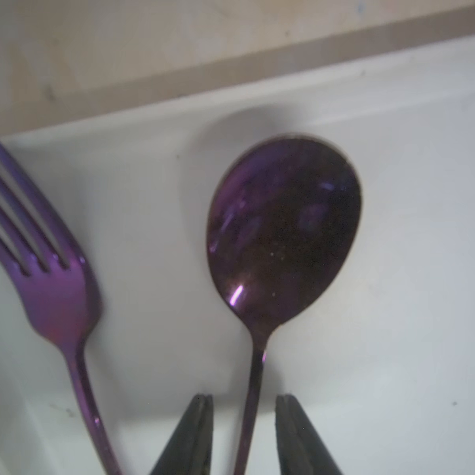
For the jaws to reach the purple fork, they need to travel 50 mm left, 47 mm up and 0 mm back.
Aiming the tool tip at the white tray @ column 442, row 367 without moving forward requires 73 mm right and 12 mm up.
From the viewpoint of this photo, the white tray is 93 mm away.
